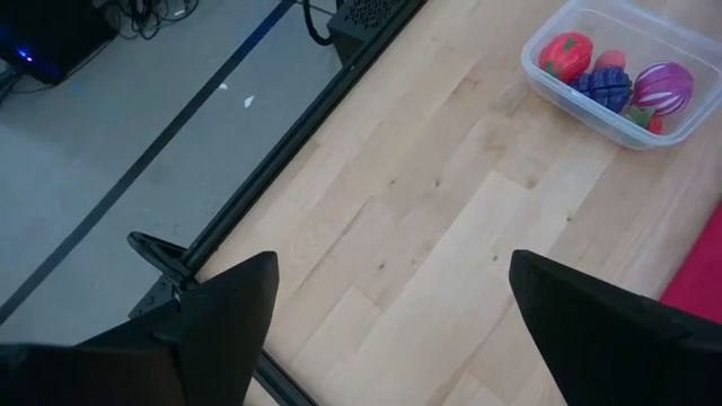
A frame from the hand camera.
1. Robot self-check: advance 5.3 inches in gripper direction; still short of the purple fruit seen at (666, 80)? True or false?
true
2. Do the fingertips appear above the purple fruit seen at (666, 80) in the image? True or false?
false
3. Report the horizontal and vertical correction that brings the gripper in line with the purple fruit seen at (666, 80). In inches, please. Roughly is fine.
11 inches right, 2 inches up
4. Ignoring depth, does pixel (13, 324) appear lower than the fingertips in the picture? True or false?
true
